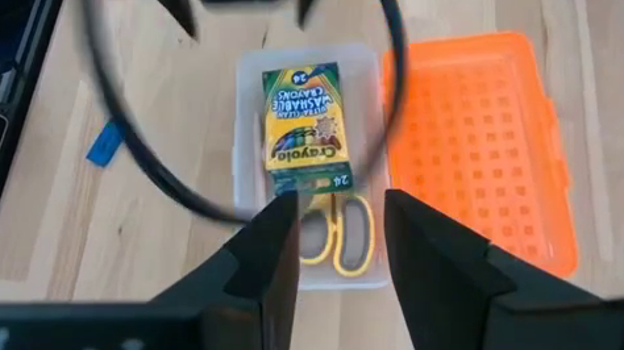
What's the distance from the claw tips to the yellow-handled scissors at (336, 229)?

I estimate 0.271 meters.

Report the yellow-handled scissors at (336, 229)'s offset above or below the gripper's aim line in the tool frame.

You'd move 0.150 meters down.

